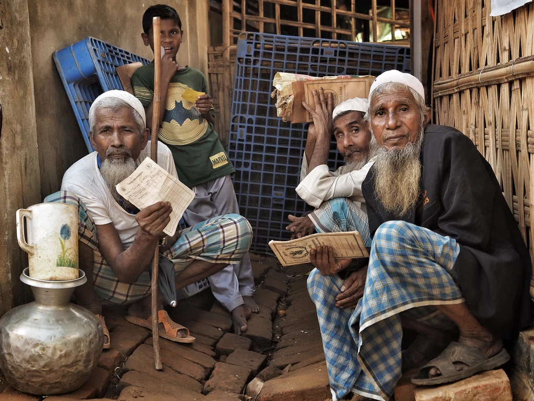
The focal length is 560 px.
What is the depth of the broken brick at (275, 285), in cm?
462.9
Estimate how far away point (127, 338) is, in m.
3.168
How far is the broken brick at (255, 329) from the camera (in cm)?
366.8
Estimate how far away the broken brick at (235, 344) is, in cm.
349.2
